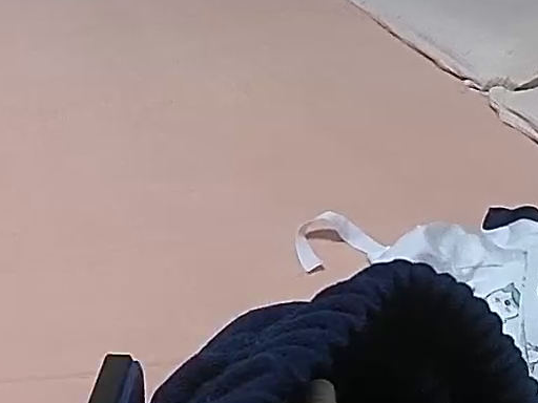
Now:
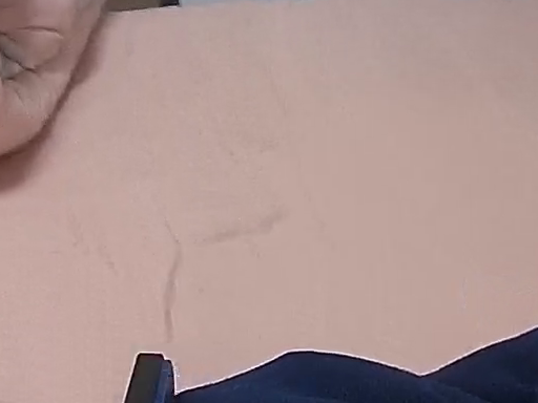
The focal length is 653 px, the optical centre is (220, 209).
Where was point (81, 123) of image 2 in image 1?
out of view
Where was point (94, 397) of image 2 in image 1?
out of view
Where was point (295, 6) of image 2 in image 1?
out of view
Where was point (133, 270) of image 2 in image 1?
out of view
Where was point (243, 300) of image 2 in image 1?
out of view
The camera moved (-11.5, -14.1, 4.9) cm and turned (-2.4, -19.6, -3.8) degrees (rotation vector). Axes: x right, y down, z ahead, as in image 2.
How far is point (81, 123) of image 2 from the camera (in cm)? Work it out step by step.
Same point in image 1: out of view, so can't triangulate
Estimated depth ~ 89.7 cm
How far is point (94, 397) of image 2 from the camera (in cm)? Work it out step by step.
Same point in image 1: out of view, so can't triangulate
Estimated depth ~ 52.0 cm
